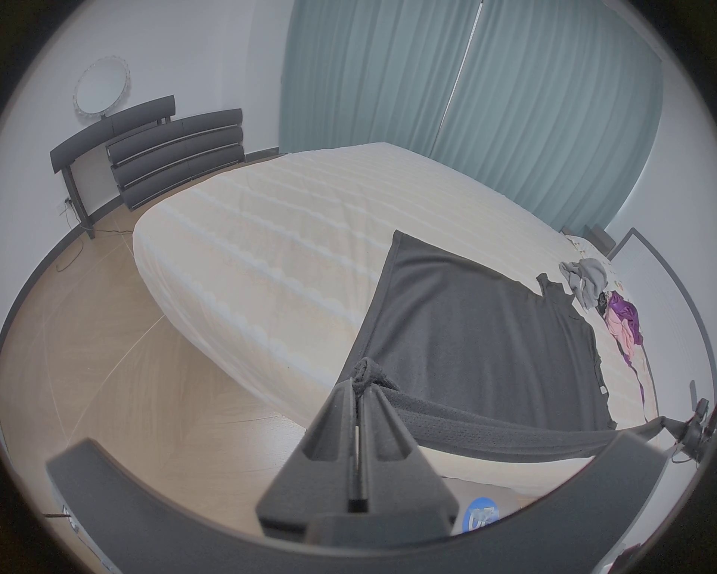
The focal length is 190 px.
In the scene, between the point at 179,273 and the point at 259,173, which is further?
the point at 259,173

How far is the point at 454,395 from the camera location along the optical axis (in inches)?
7.16

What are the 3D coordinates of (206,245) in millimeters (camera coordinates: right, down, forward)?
(-233, -64, 248)

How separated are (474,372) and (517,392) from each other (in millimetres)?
79

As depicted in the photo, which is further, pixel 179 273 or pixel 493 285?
pixel 493 285

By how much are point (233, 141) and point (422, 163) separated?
5.565ft

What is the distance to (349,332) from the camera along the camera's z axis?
8.47 inches

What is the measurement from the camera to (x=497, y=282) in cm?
32.4

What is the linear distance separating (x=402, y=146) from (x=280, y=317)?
1.736 m

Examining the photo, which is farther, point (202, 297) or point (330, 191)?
point (330, 191)

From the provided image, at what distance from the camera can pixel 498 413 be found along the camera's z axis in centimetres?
17.0

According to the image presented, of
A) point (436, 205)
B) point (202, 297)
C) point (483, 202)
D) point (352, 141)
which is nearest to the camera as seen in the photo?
point (202, 297)

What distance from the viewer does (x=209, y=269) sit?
0.745 ft

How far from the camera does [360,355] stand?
0.651 ft

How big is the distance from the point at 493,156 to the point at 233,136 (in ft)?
7.258

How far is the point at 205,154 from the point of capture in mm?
1190

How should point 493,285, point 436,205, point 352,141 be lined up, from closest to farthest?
point 493,285, point 436,205, point 352,141

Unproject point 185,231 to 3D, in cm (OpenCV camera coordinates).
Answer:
(-29.5, -9.6, 25.8)

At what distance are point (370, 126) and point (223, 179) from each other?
1547 millimetres

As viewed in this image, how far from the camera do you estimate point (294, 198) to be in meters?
0.375

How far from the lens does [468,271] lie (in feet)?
1.059

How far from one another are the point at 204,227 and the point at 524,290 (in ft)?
2.055

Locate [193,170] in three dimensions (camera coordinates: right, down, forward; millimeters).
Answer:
(-1386, -983, 1167)
